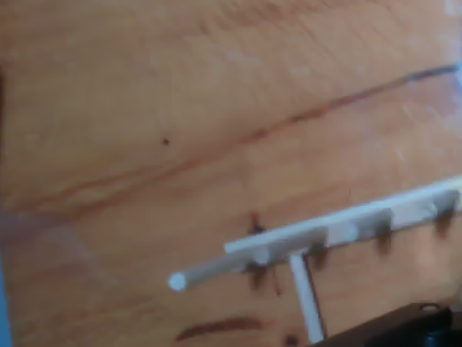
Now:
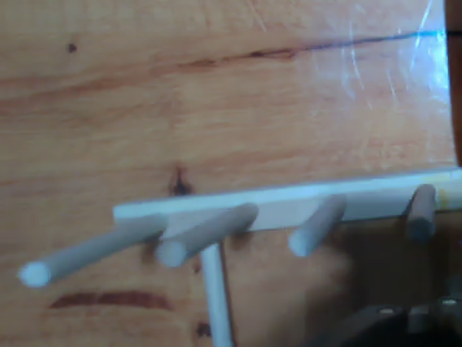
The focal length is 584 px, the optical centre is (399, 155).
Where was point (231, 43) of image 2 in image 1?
[277, 117]
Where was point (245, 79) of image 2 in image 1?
[289, 144]
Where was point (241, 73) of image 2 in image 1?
[286, 139]
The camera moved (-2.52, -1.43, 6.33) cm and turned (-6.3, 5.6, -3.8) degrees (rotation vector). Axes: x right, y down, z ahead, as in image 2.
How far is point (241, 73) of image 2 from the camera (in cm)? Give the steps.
Same point in image 1: (286, 139)
Lens distortion: small
With the camera's turn undone = (286, 139) rotated by (6.3, -5.6, 3.8) degrees = (228, 63)
Disparity in x = 228 - 241 = -13 px
Pixels from centre = 228 - 399 = -171 px
Depth = (focal length * move right - pixels from centre * move ahead) / disparity = (584 * (-2.52) - (-171) * 6.33) / (-13) = (-1471.68 - (-1082.43)) / (-13) = -389.25 / (-13) = 29.9 cm
